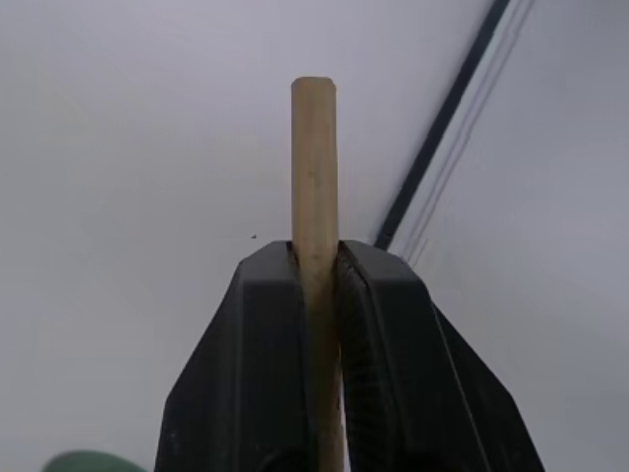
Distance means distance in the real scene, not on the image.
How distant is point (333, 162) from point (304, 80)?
0.66 inches

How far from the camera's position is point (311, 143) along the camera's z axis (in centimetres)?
10.5

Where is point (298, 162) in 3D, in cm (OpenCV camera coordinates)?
(-0.3, -1.2, 10.6)

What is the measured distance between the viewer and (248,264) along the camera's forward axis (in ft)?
0.290

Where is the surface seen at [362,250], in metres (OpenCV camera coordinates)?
(0.007, 0.002, 0.097)

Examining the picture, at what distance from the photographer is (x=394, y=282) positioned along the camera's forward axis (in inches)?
3.18

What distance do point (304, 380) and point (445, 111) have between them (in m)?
0.739

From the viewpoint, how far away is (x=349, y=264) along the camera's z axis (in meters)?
0.091

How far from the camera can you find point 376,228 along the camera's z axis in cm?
77.0

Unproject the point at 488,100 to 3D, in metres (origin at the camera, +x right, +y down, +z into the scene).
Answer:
(0.211, -0.167, 0.783)

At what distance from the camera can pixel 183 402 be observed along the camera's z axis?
0.218ft

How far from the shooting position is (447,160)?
792 millimetres

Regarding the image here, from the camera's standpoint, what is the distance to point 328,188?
10.3 centimetres

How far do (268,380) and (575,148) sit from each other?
86.3cm

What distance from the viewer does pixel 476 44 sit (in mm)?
764
